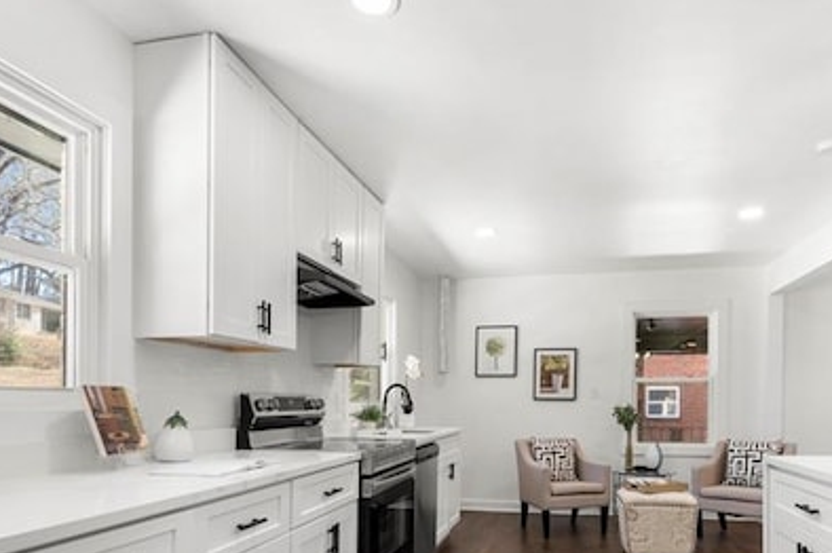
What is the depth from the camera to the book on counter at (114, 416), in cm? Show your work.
Edges: (103, 384), (126, 454)
Real span across the view ≈ 24.3 cm
Span in pixels = sqrt((126 - 103)^2 + (454 - 384)^2) = 74 px
Focal length ≈ 570 px
Depth = focal length * real span / span in pixels = 570 * 24.3 / 74 = 187.2 cm
